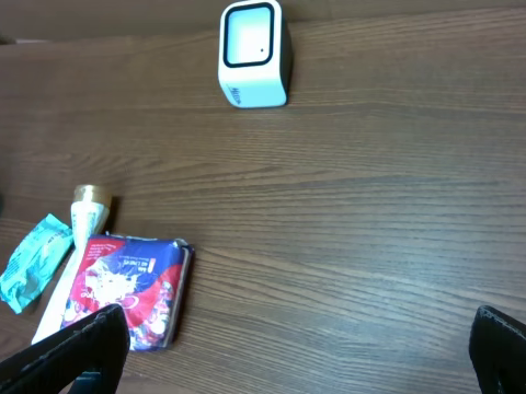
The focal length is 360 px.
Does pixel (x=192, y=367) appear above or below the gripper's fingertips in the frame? Below.
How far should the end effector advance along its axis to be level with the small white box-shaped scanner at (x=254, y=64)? 42.3 centimetres.
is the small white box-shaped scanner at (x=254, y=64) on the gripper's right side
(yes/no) No.
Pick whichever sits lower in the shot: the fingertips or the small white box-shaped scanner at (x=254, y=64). The fingertips.
